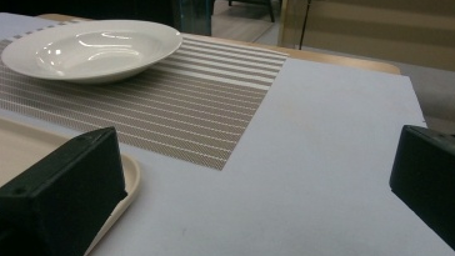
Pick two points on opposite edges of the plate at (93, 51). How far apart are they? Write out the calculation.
Real size: about 20.0 cm
Opposite edges: (3, 51), (174, 51)
Size in the image = 174 - 3 = 171 px
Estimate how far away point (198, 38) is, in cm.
49.5
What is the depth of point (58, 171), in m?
0.061
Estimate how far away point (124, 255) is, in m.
0.165
